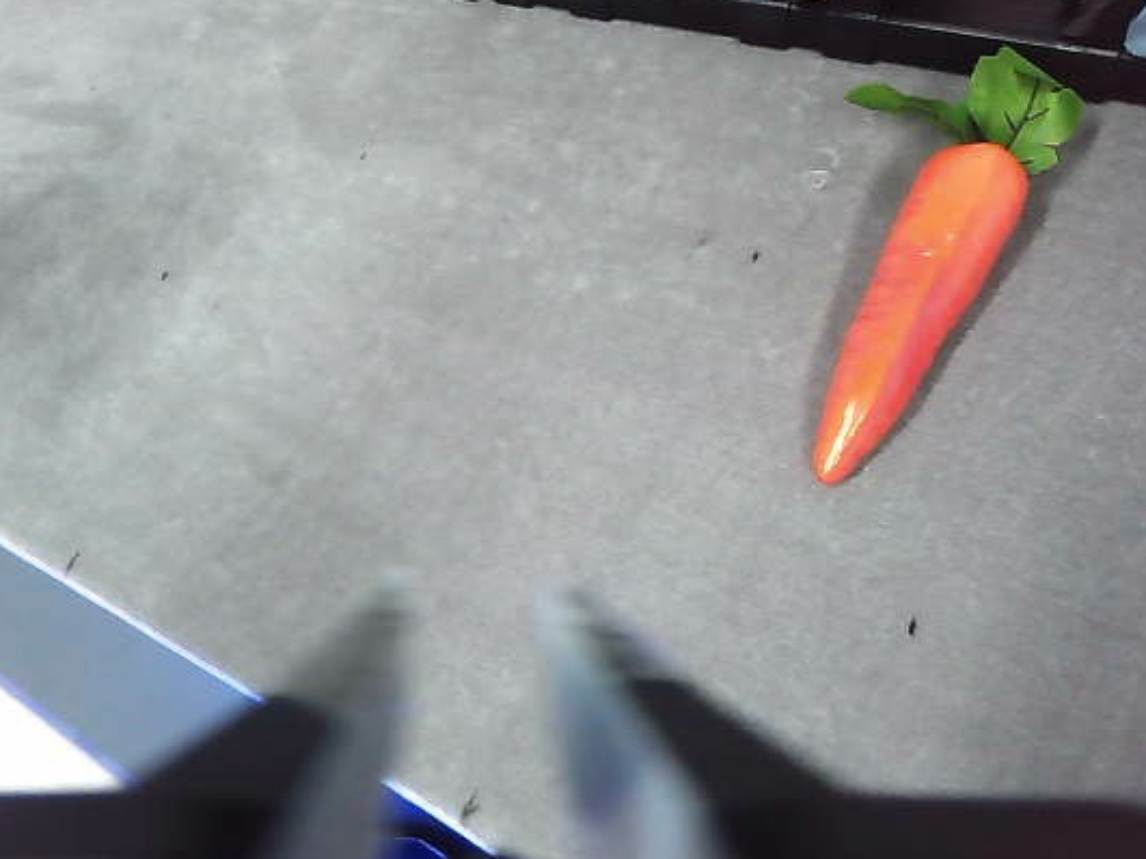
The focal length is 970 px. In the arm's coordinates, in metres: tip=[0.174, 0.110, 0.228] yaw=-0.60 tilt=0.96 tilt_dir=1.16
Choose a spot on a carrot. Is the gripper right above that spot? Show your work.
Carrot: pixel (1013, 121)
Spot straight below the gripper: (648, 851)
Offset right in the picture ≈ 0.164 m
Offset up in the picture ≈ 0.247 m
Picture right, in the arm's axes = (cos(yaw), sin(yaw)) = (cos(-0.60), sin(-0.60)) = (0.825, -0.565)
Picture up, in the arm's axes = (-sin(yaw), cos(yaw)) = (0.565, 0.825)
Move = offset right × picture right + offset up × picture up = 0.164 × (0.825, -0.565) + 0.247 × (0.565, 0.825) = (0.275, 0.111) m
New position = tip + move = (0.174, 0.110) + (0.275, 0.111) = (0.449, 0.221) m
Length of the move = √(0.275² + 0.111²) = 0.297 m
Lined up (within 0.02 m)? 0.297 ≥ 0.02, so no
